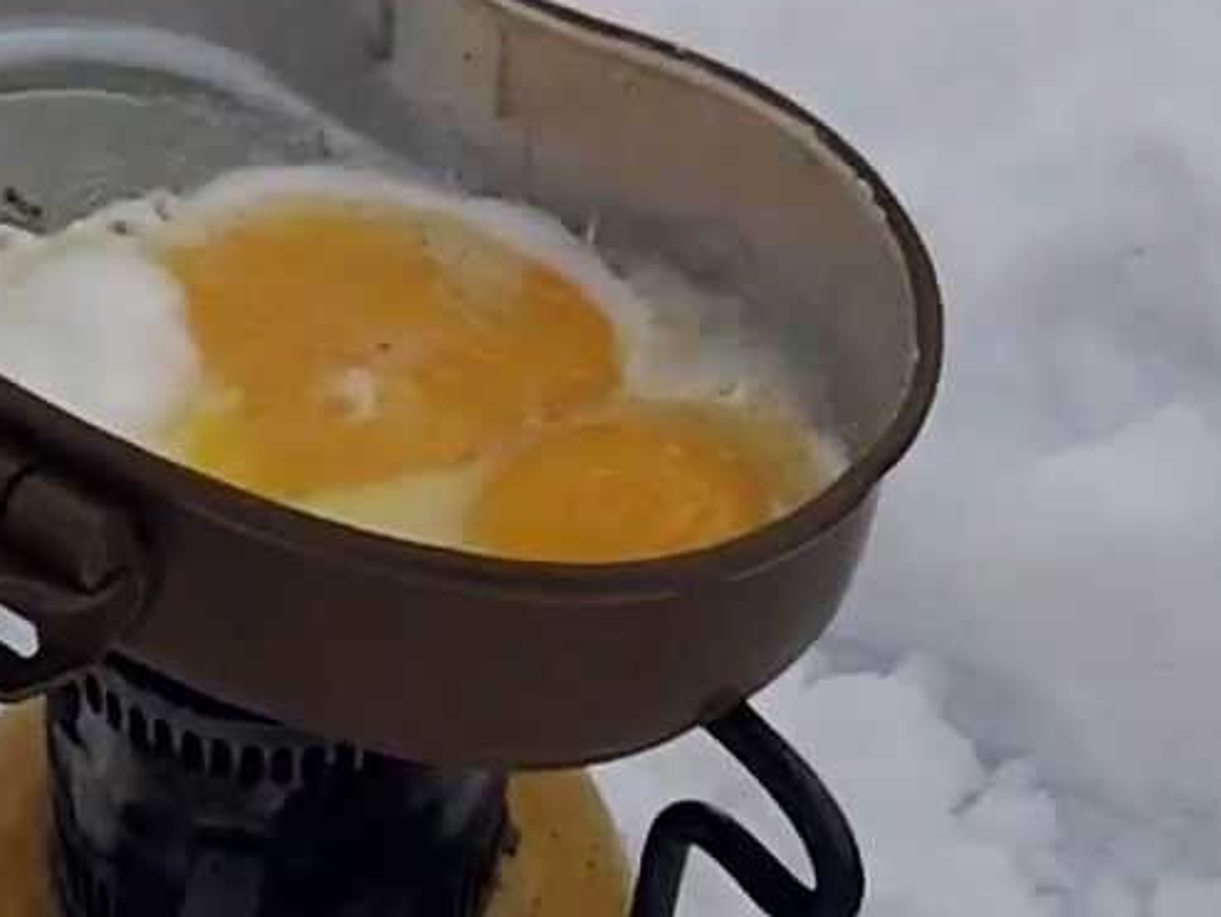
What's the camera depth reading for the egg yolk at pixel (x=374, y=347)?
approximately 68.9 cm

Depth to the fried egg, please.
approximately 68.7 cm

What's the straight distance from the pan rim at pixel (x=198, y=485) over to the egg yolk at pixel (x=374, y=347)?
approximately 8.6 cm

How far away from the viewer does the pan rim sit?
approximately 60.7 cm

